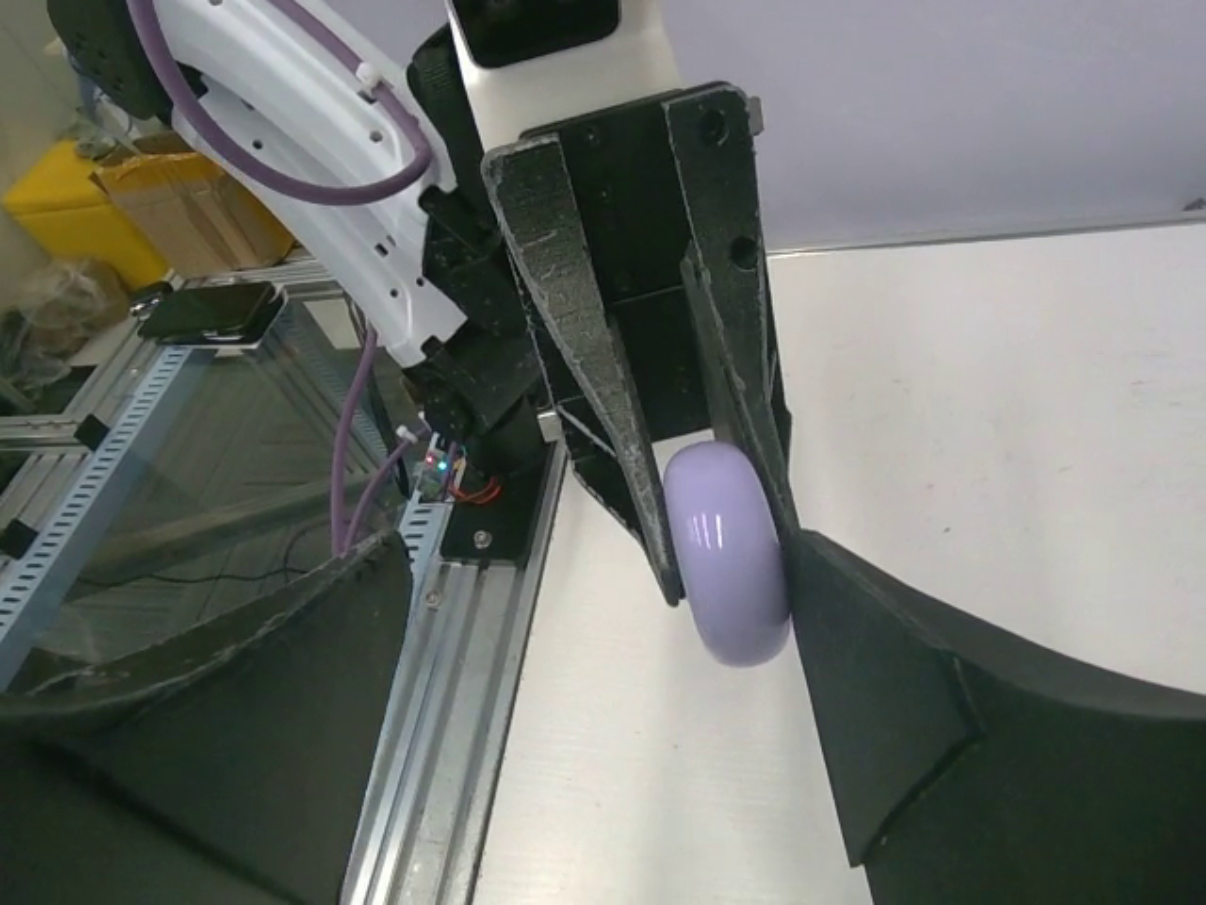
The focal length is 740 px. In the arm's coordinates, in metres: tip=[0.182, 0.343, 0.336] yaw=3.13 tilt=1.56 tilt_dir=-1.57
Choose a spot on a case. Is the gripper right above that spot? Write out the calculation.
Case: pixel (728, 551)
Where the gripper would land: (730, 851)
Error right in the picture ≈ 0.026 m
Error up in the picture ≈ -0.006 m (measured parallel to the ground, though from here the point appears above the landing spot)
Picture right, in the arm's axes = (cos(yaw), sin(yaw)) = (cos(3.13), sin(3.13)) = (-1.000, 0.012)
Picture up, in the arm's axes = (-sin(yaw), cos(yaw)) = (-0.012, -1.000)
Move = error right × picture right + error up × picture up = 0.026 × (-1.000, 0.012) + (-0.006) × (-0.012, -1.000) = (-0.026, 0.006) m
Target = tip + move = (0.182, 0.343) + (-0.026, 0.006) = (0.156, 0.349) m
Length of the move = √((-0.026)² + 0.006²) = 0.027 m
Lined up (within 0.02 m)? 0.027 ≥ 0.02, so no
